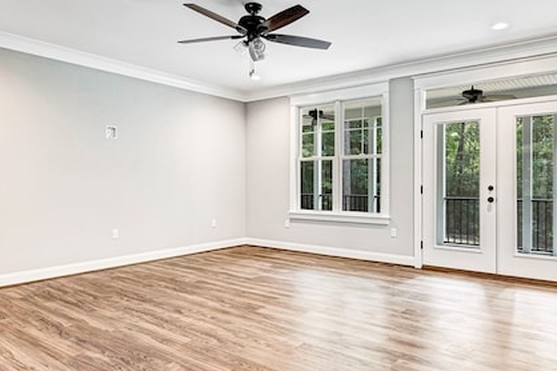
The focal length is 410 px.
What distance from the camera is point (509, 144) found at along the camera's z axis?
4.71 metres

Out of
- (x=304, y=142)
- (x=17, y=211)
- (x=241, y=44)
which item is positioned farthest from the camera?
(x=304, y=142)

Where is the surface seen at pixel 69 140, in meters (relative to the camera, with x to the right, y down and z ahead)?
(-2.54, -0.55, 5.21)

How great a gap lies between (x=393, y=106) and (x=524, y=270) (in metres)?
2.64

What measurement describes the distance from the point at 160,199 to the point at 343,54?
10.9ft

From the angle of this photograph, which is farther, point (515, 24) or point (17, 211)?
point (17, 211)

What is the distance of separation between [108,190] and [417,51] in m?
4.33

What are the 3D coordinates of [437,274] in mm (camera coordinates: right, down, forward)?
(1981, 1095, 5016)

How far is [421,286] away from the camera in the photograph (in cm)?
444

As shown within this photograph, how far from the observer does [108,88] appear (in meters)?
5.57

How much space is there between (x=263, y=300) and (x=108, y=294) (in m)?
1.62

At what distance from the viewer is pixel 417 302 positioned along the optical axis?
3843 millimetres

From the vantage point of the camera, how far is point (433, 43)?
15.1ft

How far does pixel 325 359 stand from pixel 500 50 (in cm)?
405

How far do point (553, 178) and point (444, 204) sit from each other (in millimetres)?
1274

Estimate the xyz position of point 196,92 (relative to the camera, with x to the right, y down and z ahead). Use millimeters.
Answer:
(-1288, -1480, 6641)

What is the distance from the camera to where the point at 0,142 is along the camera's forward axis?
4.66 metres

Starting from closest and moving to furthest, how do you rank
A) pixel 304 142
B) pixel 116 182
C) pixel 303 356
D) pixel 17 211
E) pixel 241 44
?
pixel 303 356, pixel 241 44, pixel 17 211, pixel 116 182, pixel 304 142

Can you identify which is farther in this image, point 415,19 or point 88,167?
point 88,167

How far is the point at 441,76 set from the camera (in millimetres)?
5192

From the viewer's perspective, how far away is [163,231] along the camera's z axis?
245 inches

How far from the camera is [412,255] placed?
5.49 meters

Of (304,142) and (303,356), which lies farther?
(304,142)
